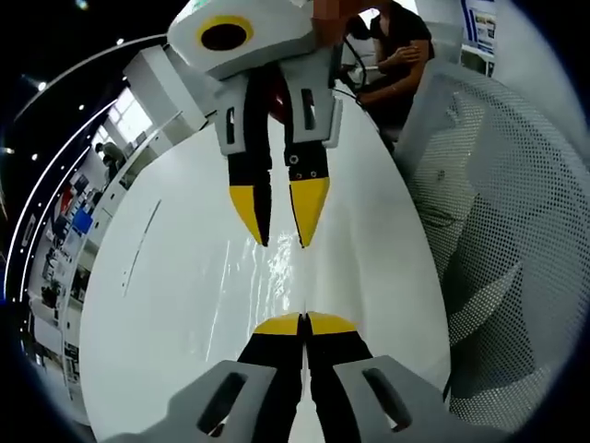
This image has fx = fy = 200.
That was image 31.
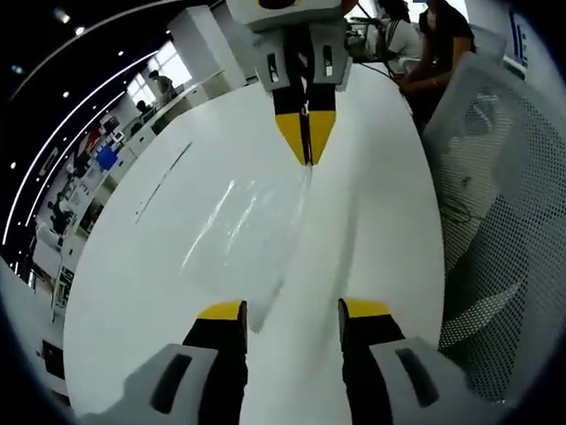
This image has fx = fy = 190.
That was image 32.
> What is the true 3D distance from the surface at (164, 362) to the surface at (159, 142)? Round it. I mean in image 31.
333 cm
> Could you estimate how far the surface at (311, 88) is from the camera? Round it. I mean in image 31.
9 cm
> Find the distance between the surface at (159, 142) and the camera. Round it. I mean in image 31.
234 cm
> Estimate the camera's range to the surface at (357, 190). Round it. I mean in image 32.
22 cm
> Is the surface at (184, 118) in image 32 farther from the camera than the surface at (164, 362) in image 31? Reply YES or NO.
YES
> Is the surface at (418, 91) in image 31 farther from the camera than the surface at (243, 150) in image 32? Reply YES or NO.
NO
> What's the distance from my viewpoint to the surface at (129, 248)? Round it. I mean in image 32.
33 cm
